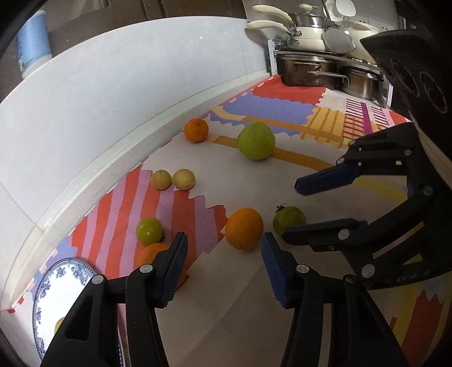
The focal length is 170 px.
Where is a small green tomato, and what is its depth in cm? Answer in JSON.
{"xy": [289, 220], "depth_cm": 13.0}
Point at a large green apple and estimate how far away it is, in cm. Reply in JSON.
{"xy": [255, 141], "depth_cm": 19.7}
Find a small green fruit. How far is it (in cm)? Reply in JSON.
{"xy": [149, 231], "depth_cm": 15.2}
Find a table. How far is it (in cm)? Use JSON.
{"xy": [226, 305], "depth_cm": 11.4}
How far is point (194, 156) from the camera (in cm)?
25.9
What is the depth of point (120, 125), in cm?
22.7
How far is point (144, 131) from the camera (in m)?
0.261
